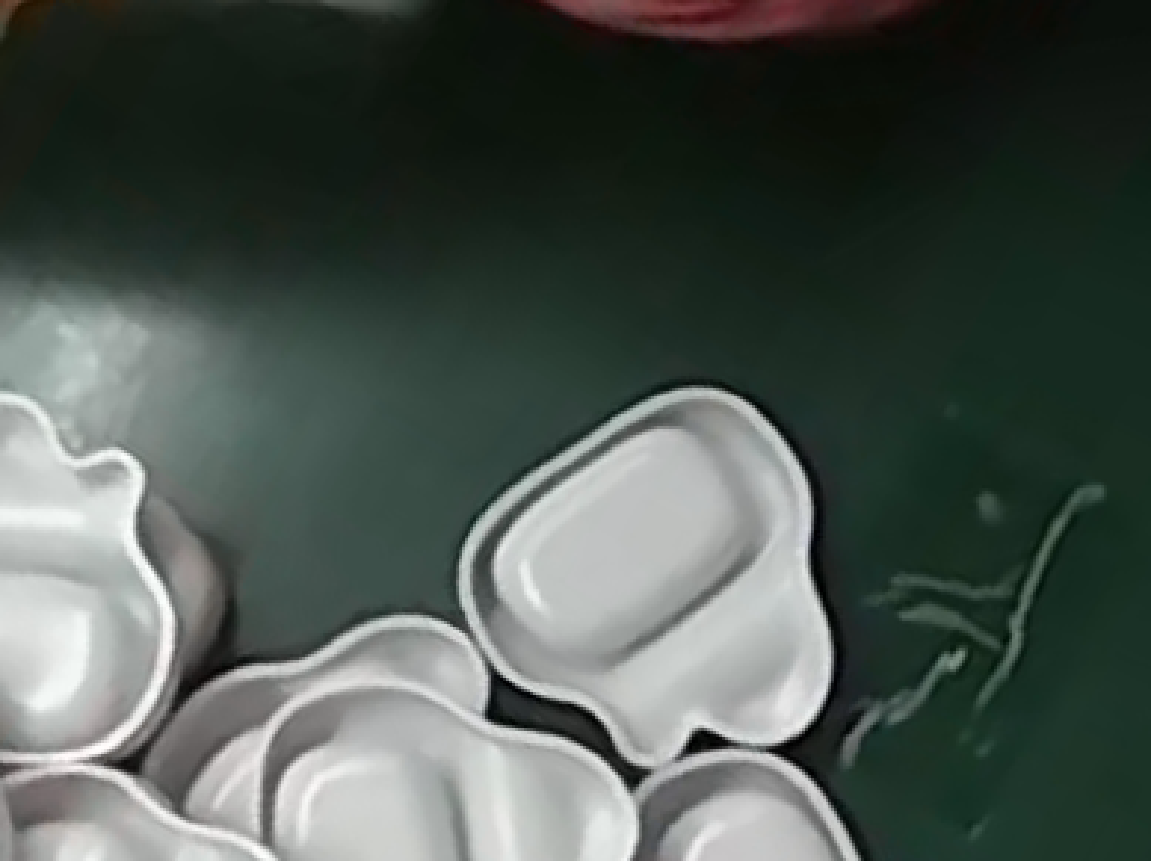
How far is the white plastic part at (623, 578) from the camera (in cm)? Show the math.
Endpoints: (658, 395), (658, 770)
True span ≈ 6.7 cm
Span in the image = 770 - 395 = 375 px
Focal length ≈ 2150 px
Distance from the camera = focal length * true span / span in the image = 2150 * 6.7 / 375 = 38.4 cm
